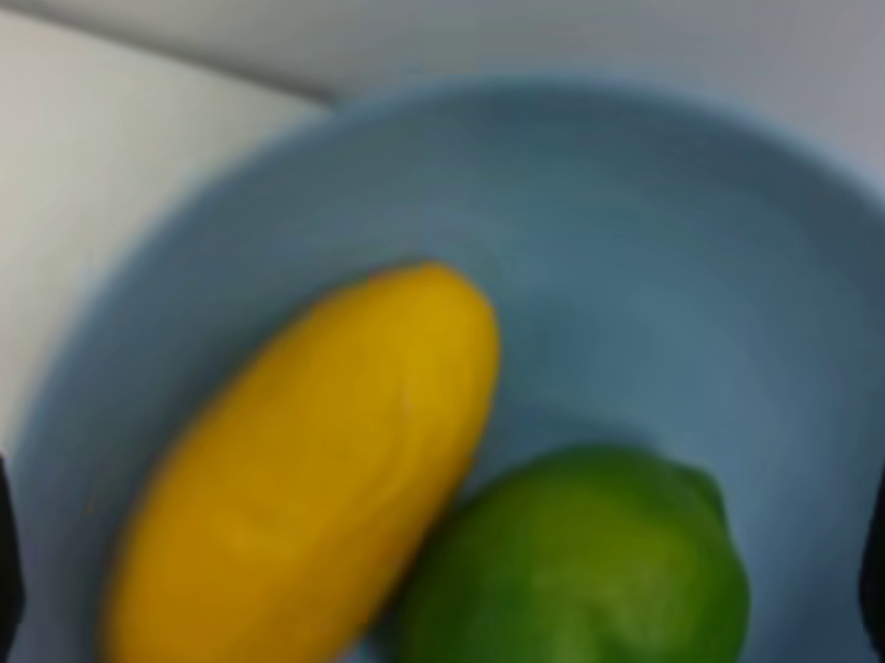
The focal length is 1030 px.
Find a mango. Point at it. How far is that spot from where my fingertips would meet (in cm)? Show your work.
Where the fingertips would meet: pixel (458, 538), depth ~ 12.0 cm
Mango: pixel (303, 473), depth ~ 20.4 cm
Ahead = object depth - fingertip depth = 20.4 - 12.0 = 8.4 cm
Right of the fingertips ~ -2.7 cm
Down from the fingertips ~ 0.9 cm
Total distance = sqrt(ahead**2 + right**2 + down**2) = sqrt(8.4**2 + (-2.7)**2 + 0.9**2) = 8.9 cm
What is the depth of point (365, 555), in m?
0.207
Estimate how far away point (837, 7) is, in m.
0.197
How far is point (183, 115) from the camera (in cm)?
34.7
